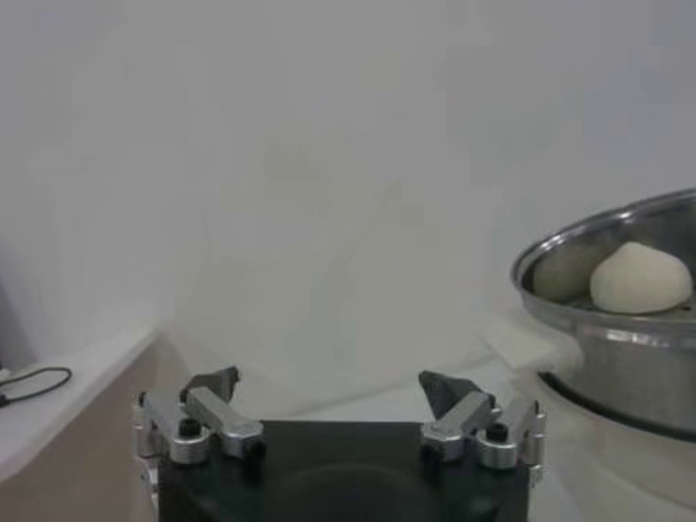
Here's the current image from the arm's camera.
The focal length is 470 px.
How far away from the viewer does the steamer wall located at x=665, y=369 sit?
Around 271mm.
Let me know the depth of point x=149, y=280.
Around 695mm.
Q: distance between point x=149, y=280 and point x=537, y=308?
Around 561mm.
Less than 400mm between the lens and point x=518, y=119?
No.
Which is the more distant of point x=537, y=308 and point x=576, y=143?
Point x=576, y=143.
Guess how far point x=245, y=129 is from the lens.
Around 656mm.
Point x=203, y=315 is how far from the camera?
Around 707mm.
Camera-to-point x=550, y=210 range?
Around 680mm.
